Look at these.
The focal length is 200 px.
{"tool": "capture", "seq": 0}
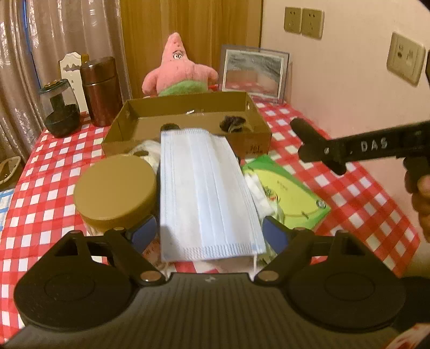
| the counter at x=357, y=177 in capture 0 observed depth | 14 in |
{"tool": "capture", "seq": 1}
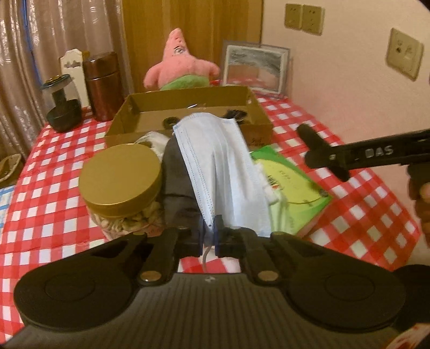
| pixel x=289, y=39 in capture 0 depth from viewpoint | 20 in |
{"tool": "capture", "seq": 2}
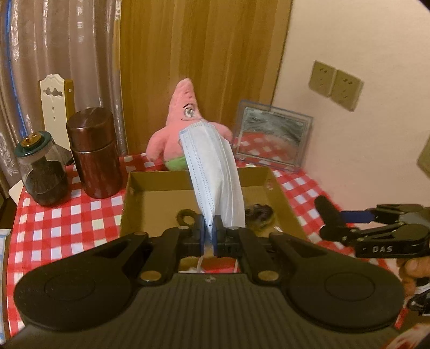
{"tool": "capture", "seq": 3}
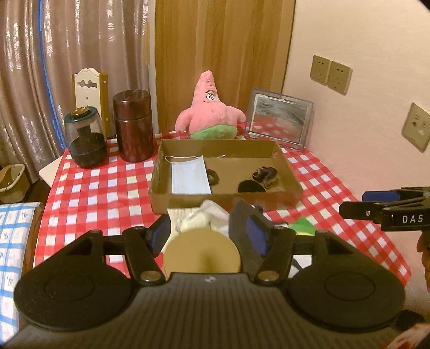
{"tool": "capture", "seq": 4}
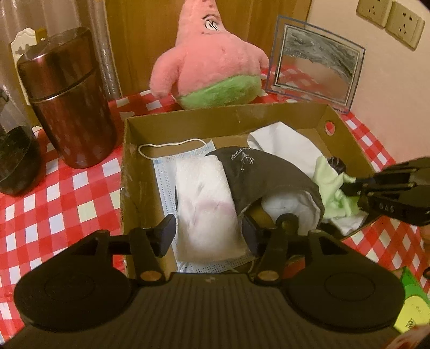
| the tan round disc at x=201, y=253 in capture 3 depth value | 9 in |
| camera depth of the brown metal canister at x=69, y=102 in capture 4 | 7 in |
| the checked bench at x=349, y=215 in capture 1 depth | 11 in |
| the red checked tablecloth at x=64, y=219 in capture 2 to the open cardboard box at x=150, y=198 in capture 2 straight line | 9 in |
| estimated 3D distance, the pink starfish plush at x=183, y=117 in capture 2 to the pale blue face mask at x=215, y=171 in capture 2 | 14 in |
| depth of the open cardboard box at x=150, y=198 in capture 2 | 18 in |
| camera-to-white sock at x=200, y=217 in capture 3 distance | 13 in |
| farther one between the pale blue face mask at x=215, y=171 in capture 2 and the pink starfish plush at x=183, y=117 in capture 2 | the pink starfish plush |
